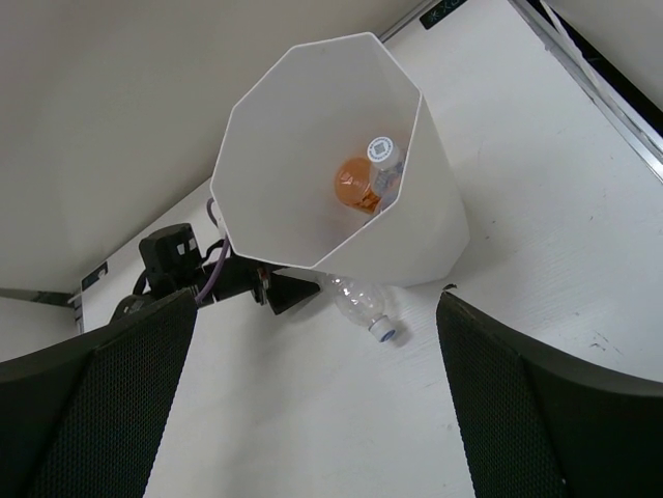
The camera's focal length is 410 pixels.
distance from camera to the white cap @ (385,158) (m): 0.418
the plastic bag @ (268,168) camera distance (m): not in frame
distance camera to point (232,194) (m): 0.417
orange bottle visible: YES
